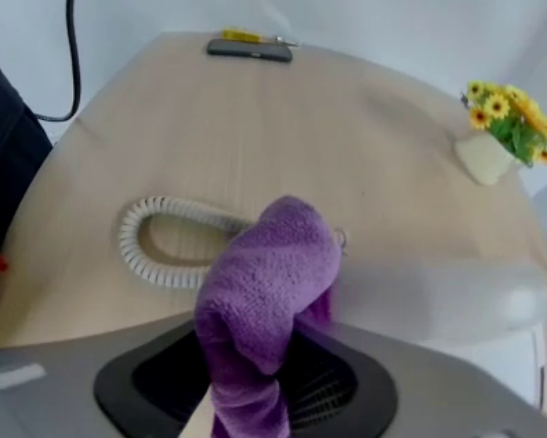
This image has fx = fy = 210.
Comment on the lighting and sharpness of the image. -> The scene is brightly and fairly evenly lit, with a slightly soft, low-detail look.
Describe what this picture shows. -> A gripper holds a purple cloth above a light wooden table with a coiled cream cord, a dark phone-like object, a yellow-handled item and a white vase of yellow flowers.
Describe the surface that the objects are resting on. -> It is a light wood-coloured tabletop with a rounded outline.
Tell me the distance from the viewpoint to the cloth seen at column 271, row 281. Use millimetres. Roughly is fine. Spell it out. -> eighty-six millimetres
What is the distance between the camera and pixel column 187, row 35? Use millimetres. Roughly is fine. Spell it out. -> three hundred eighty-two millimetres
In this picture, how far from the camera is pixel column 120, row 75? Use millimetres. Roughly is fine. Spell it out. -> two hundred fifty-two millimetres
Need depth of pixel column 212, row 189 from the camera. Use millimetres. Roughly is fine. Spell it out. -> one hundred seventy-six millimetres
